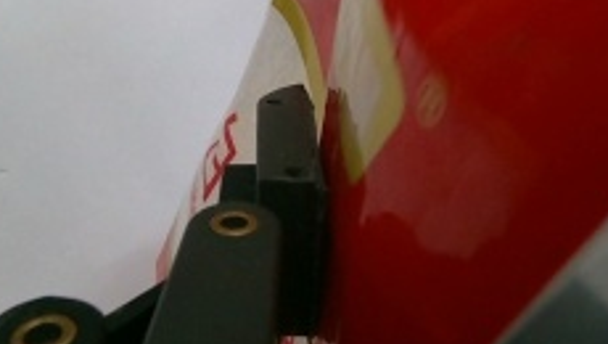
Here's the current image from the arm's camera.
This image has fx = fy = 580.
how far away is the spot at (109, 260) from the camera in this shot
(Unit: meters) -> 0.221 m
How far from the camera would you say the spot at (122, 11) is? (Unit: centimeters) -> 27.6 cm
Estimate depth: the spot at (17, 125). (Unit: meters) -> 0.230 m
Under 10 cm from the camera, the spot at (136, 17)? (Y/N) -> N
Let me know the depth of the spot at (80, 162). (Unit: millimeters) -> 234 mm
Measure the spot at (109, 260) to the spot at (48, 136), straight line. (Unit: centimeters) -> 6.0 cm
